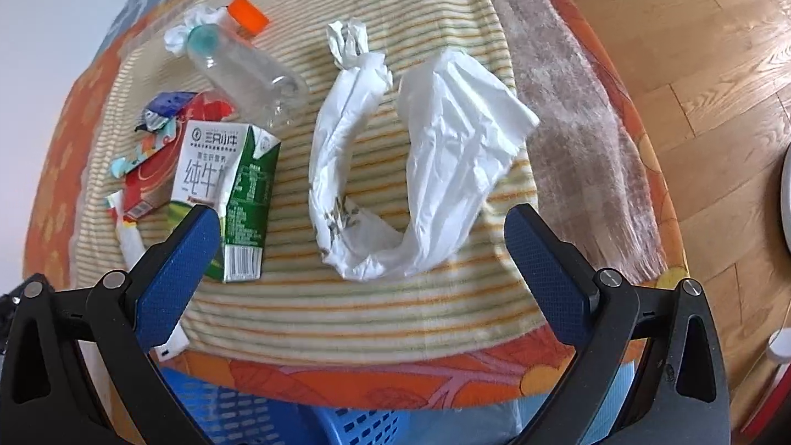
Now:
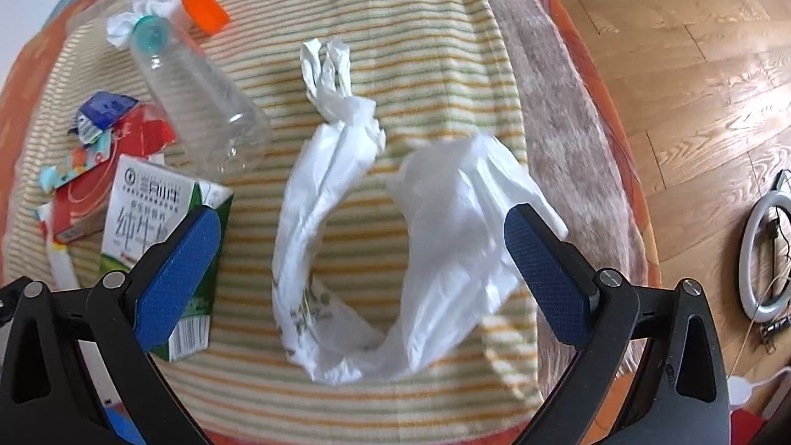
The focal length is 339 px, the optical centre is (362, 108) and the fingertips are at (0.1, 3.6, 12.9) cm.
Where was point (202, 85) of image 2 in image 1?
[251, 65]
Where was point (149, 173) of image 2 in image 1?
[212, 128]
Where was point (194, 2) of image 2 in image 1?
[238, 10]
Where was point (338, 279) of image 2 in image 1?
[366, 198]
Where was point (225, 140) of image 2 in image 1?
[272, 101]
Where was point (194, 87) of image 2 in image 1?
[245, 67]
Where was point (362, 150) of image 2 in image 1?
[374, 85]
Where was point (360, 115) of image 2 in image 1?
[371, 62]
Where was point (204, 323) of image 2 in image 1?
[257, 255]
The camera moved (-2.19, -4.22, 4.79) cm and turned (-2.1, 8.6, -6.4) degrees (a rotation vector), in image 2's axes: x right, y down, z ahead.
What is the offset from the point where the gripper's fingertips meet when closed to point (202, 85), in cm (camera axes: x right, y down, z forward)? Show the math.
In image 1: (251, 65)
Lens distortion: small
Without the rotation = (251, 65) rotated by (2.1, -8.6, 6.4) degrees = (197, 33)
Parallax in y = 33 - 85 = -52 px
Pixels from centre = 33 - 108 = -75 px
Depth = (focal length * move down - pixels from centre * move ahead) / parallax = (339 * (-4.22) - (-75) * 4.79) / (-52) = (-1430.58 - (-359.25)) / (-52) = -1071.33 / (-52) = 20.6 cm
Right of the camera ~ -10.6 cm
Down from the camera ~ -1.5 cm
From the fingertips = (right, down, depth) - fingertips = (-10.6, -1.5, 20.6) - (0.1, 3.6, 12.9) = (-10.7, -5.1, 7.7) cm
Would the fingertips close on that exact spot? no
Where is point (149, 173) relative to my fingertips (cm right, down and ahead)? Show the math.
In image 1: (212, 128)
Lens distortion: too large to triangulate
Estimated depth ~ 15.1 cm
Right of the camera ~ -11.3 cm
Down from the camera ~ 3.4 cm
From the fingertips = (right, down, depth) - fingertips = (-11.3, 3.4, 15.1) - (0.1, 3.6, 12.9) = (-11.4, -0.2, 2.2) cm
Would the fingertips close on that exact spot? no
